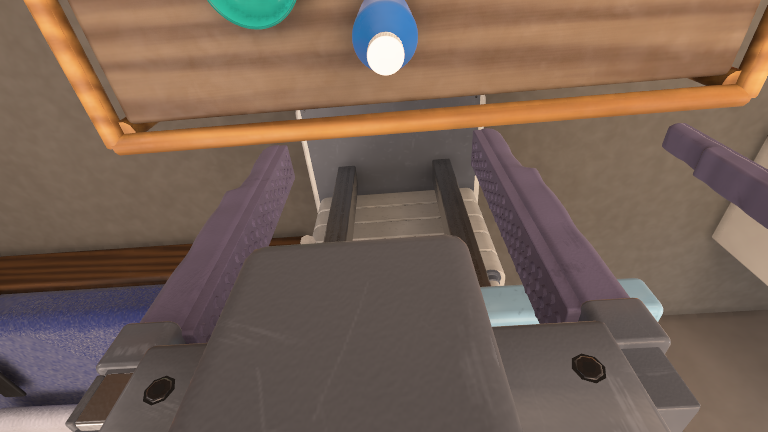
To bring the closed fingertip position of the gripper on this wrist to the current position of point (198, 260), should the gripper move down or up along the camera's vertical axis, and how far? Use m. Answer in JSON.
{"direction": "down", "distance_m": 0.040}

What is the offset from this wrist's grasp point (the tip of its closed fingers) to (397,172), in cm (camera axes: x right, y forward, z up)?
(4.5, 102.6, 11.3)

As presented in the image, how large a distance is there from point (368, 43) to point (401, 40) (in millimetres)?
32

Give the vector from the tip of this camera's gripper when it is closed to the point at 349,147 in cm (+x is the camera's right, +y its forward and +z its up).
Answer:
(-10.5, 97.4, 18.4)

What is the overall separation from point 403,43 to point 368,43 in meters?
0.03

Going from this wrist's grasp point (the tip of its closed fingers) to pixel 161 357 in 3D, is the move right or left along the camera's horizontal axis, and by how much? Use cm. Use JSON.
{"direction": "left", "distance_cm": 3.7}

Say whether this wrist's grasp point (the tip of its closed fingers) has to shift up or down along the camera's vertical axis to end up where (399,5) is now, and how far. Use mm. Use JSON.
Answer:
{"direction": "up", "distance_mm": 188}

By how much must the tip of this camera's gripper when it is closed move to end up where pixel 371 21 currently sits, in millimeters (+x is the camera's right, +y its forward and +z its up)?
(-11, 198, 164)

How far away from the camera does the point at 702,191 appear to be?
1.50m

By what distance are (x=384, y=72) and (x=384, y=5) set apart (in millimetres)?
87

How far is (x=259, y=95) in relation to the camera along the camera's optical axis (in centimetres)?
57.0

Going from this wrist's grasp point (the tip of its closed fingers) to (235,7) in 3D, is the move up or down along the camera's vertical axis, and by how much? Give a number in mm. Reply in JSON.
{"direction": "up", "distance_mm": 242}

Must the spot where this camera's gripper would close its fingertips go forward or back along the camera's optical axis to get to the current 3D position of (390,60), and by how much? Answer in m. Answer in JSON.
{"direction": "forward", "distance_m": 0.167}

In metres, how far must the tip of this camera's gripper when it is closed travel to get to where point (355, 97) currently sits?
0.44

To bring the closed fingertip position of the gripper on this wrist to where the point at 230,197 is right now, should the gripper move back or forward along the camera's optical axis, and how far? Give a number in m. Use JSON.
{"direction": "back", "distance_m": 0.039}

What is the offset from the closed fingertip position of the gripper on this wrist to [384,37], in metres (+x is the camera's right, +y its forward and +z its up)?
(0.002, 0.156, 0.128)

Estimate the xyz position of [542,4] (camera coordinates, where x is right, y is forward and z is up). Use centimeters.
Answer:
(21.5, 50.0, 28.6)

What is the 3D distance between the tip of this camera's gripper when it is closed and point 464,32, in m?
0.44

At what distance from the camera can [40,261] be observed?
1.61 meters

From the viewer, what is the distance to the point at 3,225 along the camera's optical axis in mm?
1585
